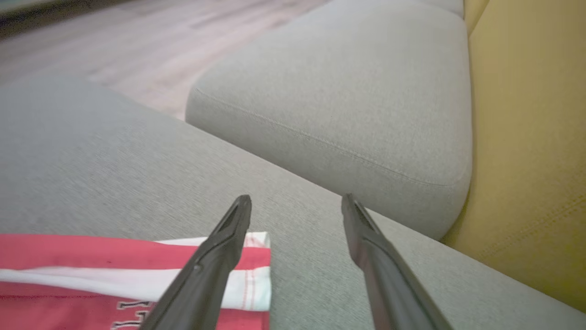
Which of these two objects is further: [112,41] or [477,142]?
[112,41]

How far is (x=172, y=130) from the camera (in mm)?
316

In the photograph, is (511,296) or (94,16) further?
(94,16)

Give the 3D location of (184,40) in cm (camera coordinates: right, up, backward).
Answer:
(-71.1, 93.1, -144.1)

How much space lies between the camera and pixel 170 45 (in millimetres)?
1382

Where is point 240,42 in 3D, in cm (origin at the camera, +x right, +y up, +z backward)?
(-34.4, 91.6, -145.2)

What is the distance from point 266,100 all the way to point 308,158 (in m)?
0.138

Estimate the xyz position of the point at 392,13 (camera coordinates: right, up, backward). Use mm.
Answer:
(373, 639, -831)

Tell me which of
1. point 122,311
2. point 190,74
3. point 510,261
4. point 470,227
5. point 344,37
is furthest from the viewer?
point 190,74

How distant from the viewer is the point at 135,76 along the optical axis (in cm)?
112.3

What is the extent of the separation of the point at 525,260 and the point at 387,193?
192 millimetres

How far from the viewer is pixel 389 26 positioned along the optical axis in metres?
0.714

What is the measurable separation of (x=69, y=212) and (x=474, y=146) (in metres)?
0.608

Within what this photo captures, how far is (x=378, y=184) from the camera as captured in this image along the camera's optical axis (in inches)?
14.11

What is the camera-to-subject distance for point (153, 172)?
25.5 centimetres

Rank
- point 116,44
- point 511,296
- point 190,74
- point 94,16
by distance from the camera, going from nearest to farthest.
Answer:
1. point 511,296
2. point 190,74
3. point 116,44
4. point 94,16

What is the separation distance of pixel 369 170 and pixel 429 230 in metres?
0.142

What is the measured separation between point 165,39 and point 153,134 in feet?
5.160

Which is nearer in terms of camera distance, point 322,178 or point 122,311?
point 122,311

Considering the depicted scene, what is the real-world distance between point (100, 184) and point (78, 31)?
82.88 inches

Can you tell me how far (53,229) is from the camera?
7.80 inches

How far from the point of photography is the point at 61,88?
14.69 inches

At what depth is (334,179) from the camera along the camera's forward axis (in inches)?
15.03
